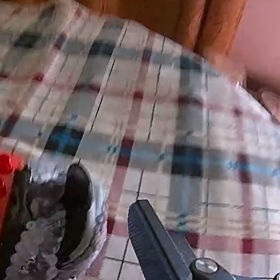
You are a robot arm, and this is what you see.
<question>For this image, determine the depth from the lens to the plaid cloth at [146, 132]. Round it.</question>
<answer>0.21 meters</answer>
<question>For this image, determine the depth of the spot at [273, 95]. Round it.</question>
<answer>0.72 meters</answer>
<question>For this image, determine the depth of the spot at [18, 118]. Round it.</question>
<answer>0.20 meters</answer>
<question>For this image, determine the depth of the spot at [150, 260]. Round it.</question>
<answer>0.09 meters</answer>
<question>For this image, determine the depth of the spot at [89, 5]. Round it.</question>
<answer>0.52 meters</answer>
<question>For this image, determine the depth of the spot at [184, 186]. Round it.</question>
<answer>0.18 meters</answer>
